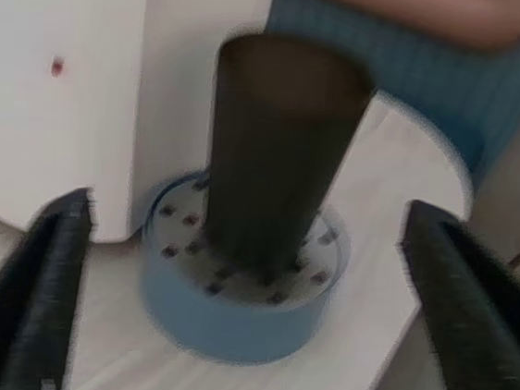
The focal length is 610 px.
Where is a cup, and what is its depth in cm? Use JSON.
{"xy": [280, 151], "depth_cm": 27.8}
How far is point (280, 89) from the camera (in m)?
0.294
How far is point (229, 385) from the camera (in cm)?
33.8
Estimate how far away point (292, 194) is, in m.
0.299
